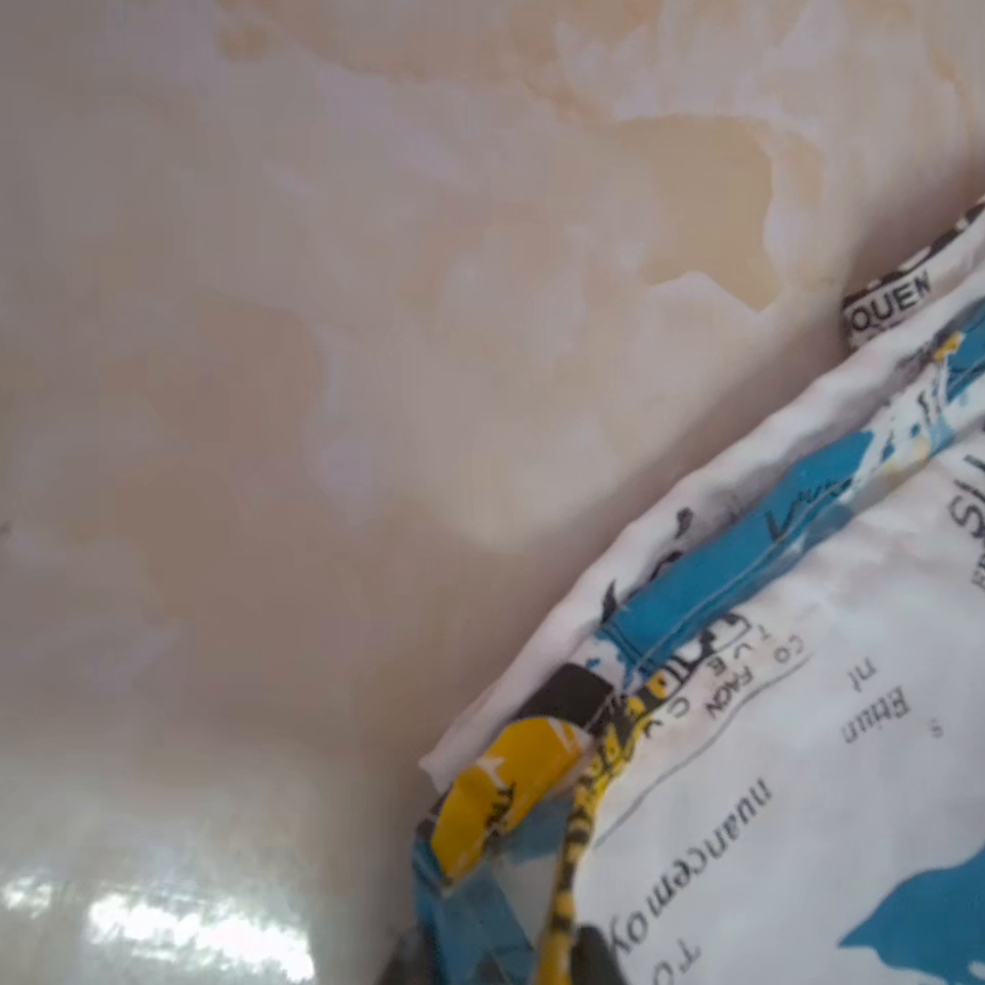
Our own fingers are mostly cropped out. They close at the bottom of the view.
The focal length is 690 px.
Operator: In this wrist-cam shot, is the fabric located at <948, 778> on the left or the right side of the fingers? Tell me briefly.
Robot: For the fabric located at <948, 778>, it's right.
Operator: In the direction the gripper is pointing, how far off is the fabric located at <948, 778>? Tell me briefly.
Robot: Around 1.4 inches forward.
